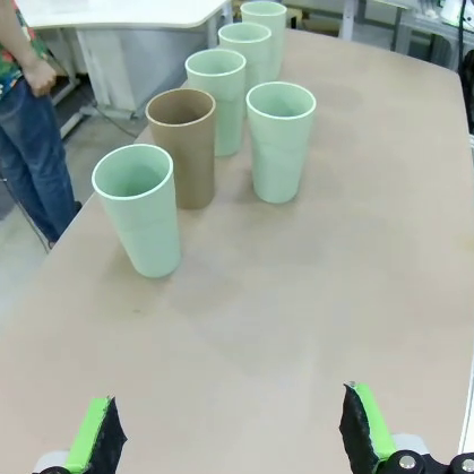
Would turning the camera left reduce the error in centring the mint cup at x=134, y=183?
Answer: yes
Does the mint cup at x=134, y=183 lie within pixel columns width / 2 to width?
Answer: no
